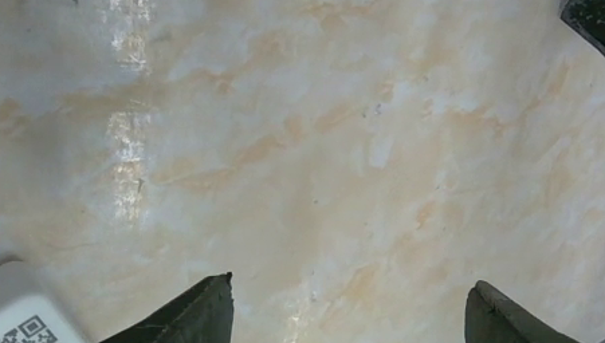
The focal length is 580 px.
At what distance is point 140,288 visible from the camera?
0.657ft

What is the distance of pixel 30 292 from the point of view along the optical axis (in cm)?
15.6

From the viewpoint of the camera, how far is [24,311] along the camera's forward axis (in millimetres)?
155

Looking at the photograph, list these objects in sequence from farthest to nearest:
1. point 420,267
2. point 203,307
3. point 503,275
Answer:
point 503,275
point 420,267
point 203,307

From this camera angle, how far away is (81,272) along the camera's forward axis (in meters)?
0.184

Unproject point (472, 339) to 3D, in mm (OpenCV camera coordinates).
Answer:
(40, 40, 132)

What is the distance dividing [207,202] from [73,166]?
0.158 ft

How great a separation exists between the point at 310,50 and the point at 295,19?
13 millimetres

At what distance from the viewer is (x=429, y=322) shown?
33.2 cm

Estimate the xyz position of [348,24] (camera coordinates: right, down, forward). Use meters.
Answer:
(0.017, -0.053, 0.213)

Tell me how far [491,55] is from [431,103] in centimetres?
4.2

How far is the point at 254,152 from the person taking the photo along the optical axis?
0.208 m

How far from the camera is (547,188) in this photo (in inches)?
14.18

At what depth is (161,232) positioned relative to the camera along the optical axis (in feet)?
0.647

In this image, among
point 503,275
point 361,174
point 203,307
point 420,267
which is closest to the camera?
point 203,307

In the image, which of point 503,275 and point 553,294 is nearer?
point 503,275

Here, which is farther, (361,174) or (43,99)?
(361,174)

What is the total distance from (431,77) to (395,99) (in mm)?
22

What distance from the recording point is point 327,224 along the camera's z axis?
9.68 inches

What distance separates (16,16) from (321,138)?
0.111 m

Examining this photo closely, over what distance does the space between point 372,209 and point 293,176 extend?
53mm

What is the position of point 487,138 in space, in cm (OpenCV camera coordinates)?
(9.6, -1.7, 29.6)

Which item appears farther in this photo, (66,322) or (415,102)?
(415,102)
